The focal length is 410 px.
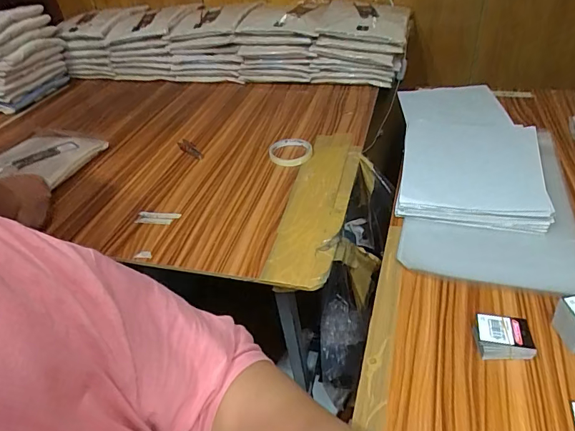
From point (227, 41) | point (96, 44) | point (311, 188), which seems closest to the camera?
point (311, 188)

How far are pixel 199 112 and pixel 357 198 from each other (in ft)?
1.778

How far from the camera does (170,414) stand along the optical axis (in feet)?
0.884

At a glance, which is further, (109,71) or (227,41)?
(109,71)

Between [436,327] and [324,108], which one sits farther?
[324,108]

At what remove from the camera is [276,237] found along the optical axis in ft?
2.074

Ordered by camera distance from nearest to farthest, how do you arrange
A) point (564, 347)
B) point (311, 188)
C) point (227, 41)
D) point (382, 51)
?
point (564, 347) < point (311, 188) < point (382, 51) < point (227, 41)

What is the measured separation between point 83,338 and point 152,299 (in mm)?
68

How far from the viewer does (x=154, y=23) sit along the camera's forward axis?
1094 millimetres

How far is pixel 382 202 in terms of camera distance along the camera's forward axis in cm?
78.3

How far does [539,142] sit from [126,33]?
1.085m

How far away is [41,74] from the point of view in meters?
1.144

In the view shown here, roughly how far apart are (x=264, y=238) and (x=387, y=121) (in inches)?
32.57

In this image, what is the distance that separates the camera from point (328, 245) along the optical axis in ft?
1.960

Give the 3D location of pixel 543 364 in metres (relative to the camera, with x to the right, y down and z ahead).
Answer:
(0.267, 0.156, 0.426)

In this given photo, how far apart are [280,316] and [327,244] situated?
0.564 ft

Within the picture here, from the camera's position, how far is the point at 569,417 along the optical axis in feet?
1.264

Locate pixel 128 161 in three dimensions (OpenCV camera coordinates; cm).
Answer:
(-34.0, -11.5, 87.8)

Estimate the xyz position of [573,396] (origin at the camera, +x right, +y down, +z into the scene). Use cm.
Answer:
(27.9, 17.7, 39.8)

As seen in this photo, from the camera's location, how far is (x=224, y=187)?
30.13 inches

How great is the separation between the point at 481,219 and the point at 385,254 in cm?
15.4

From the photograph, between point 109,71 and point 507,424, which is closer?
point 507,424

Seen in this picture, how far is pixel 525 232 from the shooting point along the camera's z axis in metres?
0.571
